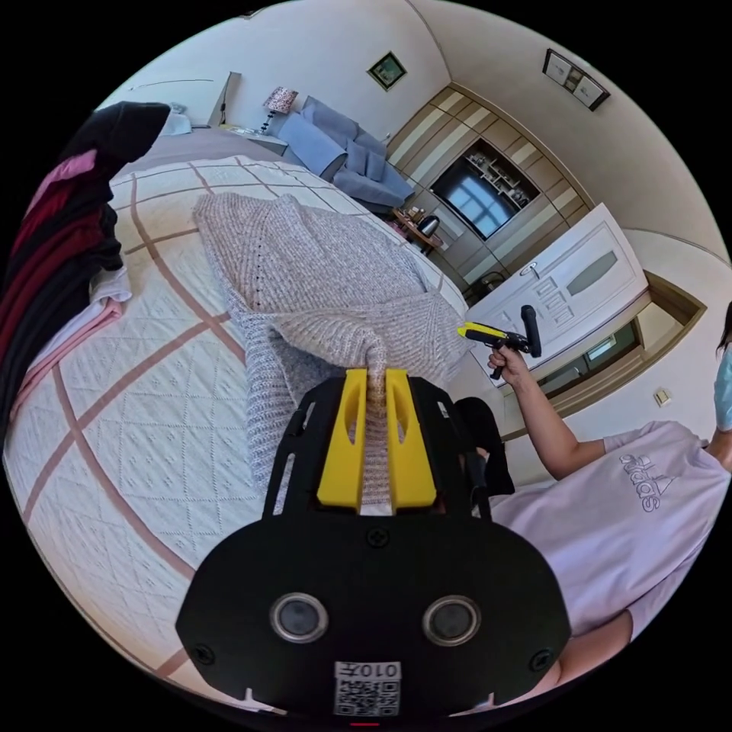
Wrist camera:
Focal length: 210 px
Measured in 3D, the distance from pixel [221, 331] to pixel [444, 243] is 13.1 feet.
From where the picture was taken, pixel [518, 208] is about 7.7 feet away.
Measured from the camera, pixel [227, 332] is 0.7 feet away.
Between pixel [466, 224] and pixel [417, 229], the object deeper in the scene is pixel [466, 224].
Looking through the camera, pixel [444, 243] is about 10.4 feet away.
